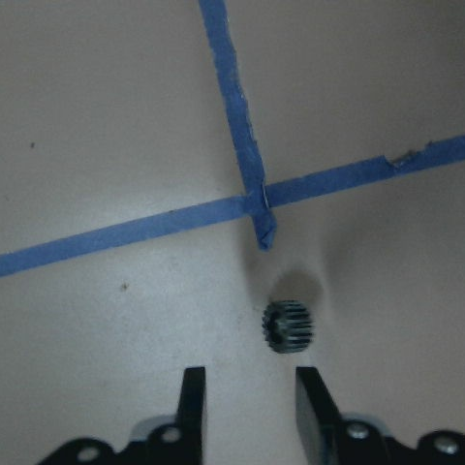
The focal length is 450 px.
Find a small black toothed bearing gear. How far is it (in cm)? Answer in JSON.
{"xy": [287, 324], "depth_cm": 19.4}
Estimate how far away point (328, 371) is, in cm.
21.0
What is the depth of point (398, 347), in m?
0.204
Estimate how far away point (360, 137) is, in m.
0.188
